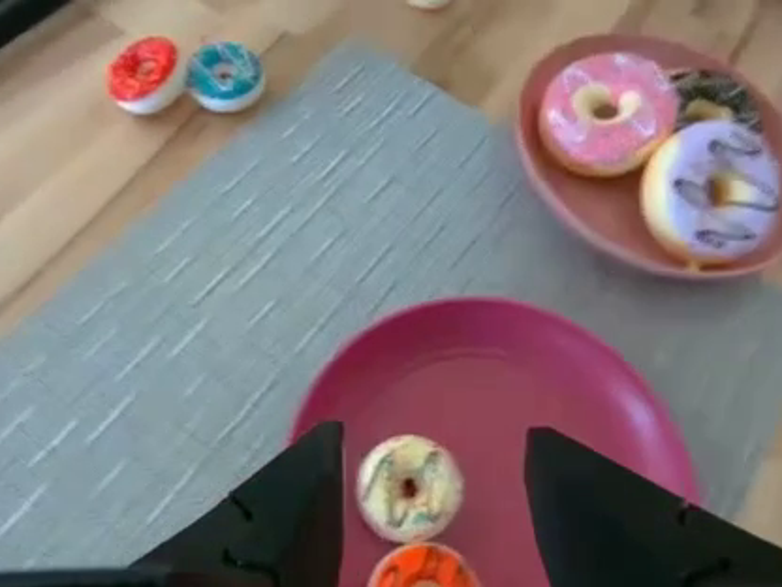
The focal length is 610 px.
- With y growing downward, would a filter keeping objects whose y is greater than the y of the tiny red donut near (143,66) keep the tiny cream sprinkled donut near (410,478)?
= yes
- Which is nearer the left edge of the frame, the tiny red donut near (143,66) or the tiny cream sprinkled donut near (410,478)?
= the tiny red donut
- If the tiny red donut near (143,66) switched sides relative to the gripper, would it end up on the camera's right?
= yes
